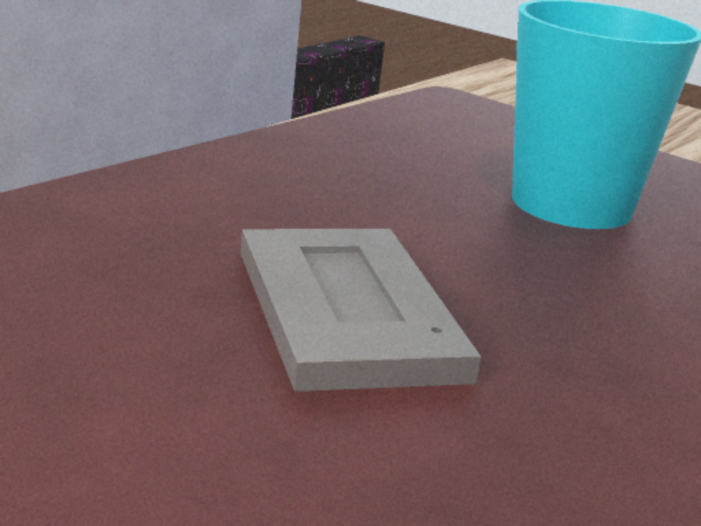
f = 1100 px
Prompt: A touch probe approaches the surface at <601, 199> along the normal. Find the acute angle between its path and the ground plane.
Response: about 8°

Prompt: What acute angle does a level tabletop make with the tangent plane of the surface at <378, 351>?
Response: about 1°

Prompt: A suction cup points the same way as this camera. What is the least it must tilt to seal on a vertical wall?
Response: about 24°

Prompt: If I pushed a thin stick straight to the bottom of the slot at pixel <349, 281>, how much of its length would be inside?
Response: about 3 millimetres

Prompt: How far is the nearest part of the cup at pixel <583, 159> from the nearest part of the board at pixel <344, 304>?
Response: about 97 millimetres

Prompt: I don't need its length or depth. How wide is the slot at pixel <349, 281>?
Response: about 26 millimetres

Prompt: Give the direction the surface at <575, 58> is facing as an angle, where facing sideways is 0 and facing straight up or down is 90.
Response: about 8°

